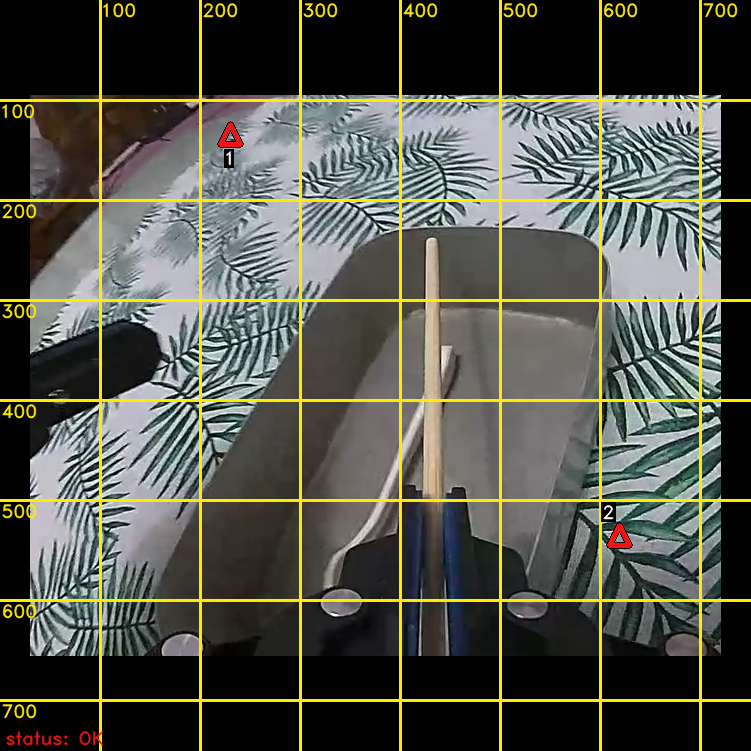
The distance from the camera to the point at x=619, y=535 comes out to 16.6 cm.
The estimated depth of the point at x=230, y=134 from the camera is 68.4 cm.
